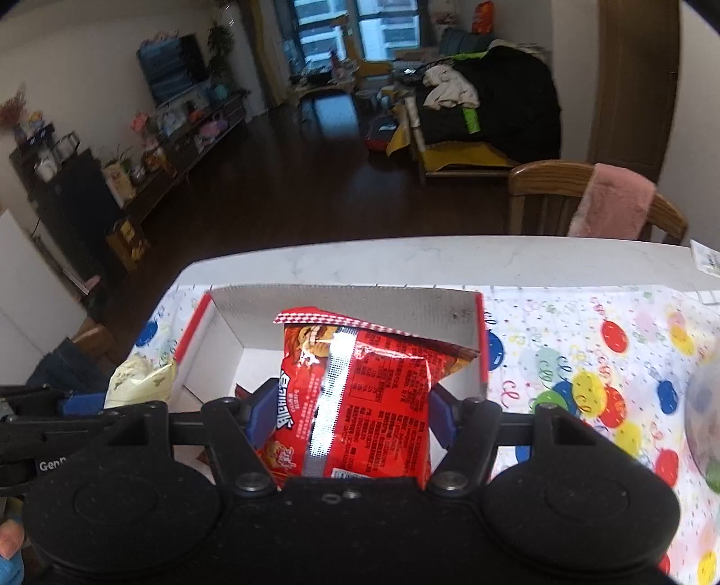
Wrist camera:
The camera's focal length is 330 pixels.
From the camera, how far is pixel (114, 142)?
Depth: 2.058 m.
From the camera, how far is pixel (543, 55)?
Depth: 1.223 m.
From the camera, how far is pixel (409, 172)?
Depth: 2.090 m.
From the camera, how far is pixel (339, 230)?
Depth: 1.791 m.
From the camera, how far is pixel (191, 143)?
Depth: 2.745 m.
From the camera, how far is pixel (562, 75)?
Depth: 1.247 m.
